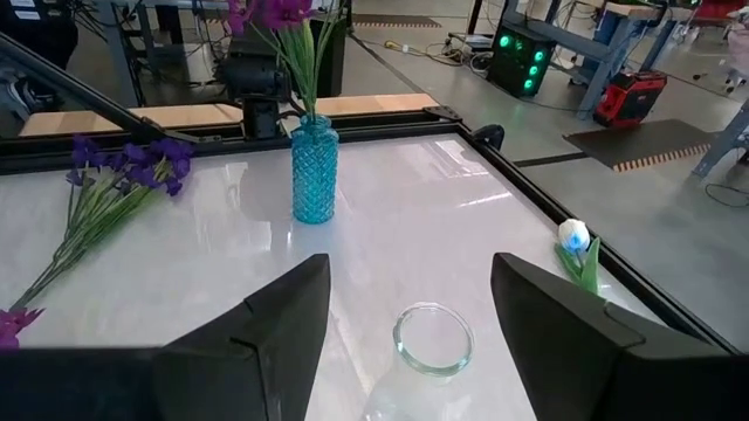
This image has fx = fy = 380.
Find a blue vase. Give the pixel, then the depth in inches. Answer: (313, 172), 17.6 in
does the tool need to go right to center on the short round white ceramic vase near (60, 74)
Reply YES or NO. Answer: no short round white ceramic vase visible
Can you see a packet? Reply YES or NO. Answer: NO
